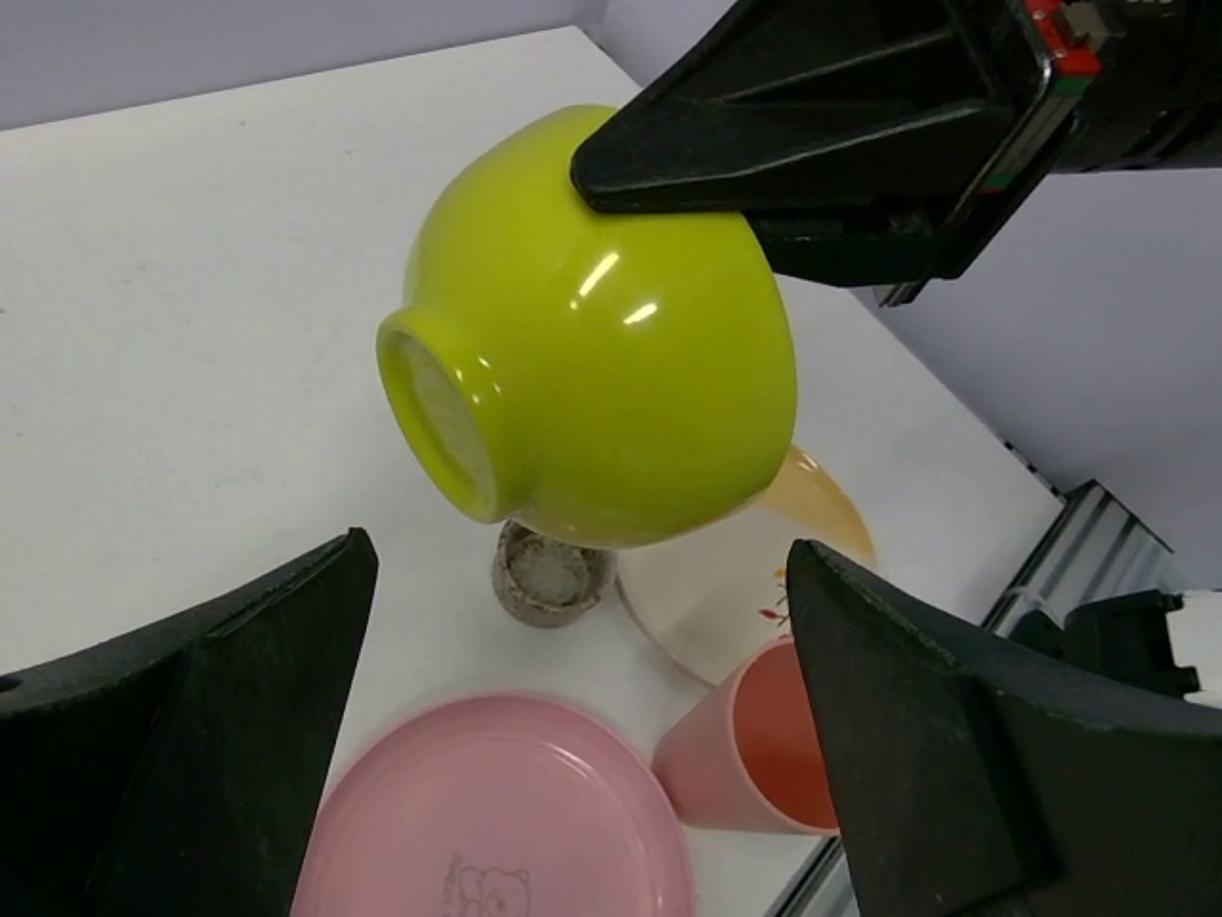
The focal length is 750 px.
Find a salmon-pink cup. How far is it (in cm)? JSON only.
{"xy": [770, 768], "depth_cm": 39.5}
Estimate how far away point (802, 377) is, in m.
0.640
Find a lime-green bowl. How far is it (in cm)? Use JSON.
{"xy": [587, 367], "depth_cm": 14.3}
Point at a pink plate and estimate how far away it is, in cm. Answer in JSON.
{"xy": [503, 803], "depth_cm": 39.4}
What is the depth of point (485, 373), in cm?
14.6
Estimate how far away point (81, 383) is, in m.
0.437
